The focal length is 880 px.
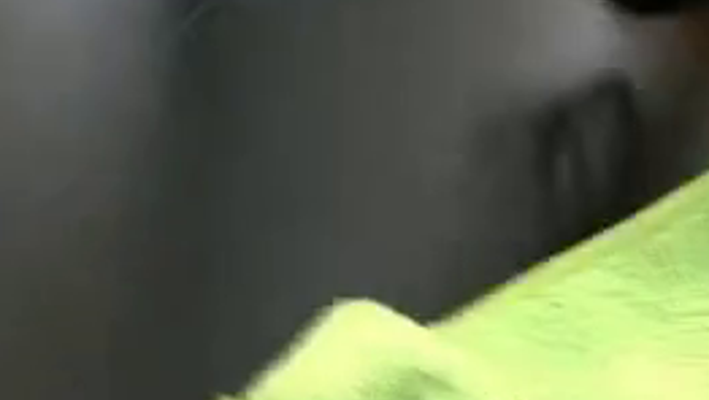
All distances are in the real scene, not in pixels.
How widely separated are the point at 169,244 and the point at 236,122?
51mm

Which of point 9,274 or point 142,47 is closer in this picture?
point 9,274

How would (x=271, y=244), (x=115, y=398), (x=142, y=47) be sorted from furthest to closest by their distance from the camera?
(x=142, y=47)
(x=271, y=244)
(x=115, y=398)

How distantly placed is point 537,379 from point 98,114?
141 millimetres

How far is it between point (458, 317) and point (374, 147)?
6.5 centimetres

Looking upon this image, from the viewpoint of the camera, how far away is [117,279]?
20.2cm

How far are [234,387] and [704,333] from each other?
0.350 ft

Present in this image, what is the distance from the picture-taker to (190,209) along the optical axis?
0.22 m

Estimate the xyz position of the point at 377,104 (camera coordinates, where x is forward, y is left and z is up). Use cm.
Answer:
(26.2, -0.6, 2.8)

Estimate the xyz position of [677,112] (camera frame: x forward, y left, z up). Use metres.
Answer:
(0.275, -0.097, 0.026)

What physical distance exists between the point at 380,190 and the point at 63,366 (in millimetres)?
95

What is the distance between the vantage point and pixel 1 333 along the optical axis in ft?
0.61

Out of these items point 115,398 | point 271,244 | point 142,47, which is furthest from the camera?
point 142,47

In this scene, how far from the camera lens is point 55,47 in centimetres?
26.7

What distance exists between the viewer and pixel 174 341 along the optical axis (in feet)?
0.63

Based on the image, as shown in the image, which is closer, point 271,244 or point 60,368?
point 60,368

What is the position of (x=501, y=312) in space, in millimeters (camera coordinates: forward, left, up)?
(200, -33, -26)

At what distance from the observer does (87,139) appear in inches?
9.36

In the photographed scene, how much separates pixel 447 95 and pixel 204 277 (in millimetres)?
102

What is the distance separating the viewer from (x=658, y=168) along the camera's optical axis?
254 mm

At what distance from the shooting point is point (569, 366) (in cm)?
19.1

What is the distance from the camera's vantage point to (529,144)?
25.6 centimetres

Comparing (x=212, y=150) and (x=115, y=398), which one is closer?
(x=115, y=398)
